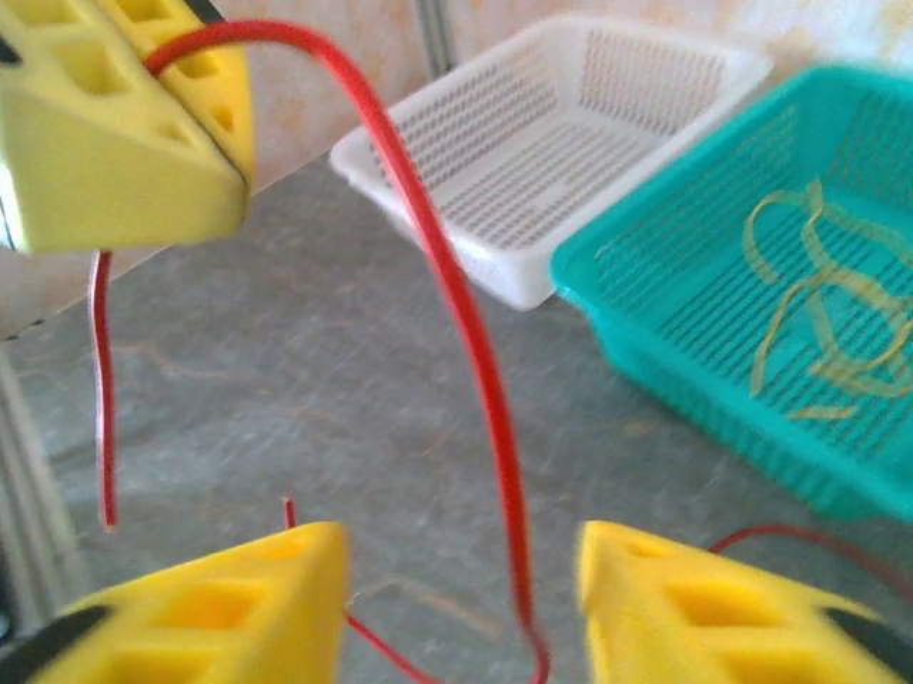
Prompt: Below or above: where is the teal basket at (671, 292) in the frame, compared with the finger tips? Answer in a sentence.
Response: The teal basket at (671, 292) appears above the finger tips in the frame.

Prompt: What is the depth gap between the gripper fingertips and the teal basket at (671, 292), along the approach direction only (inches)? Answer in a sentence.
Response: Depth-wise, along the approach, the teal basket at (671, 292) lies in front of the fingers by 14.4 inches.

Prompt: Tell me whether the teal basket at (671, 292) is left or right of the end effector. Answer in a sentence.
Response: With respect to the fingers, the teal basket at (671, 292) is located on the right.

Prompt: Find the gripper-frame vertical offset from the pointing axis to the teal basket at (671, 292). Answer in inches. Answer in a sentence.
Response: For the arm to point straight at the teal basket at (671, 292), its up/down shift in gripper coordinates is 3.8 inches down.

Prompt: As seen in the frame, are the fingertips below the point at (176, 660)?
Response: No.

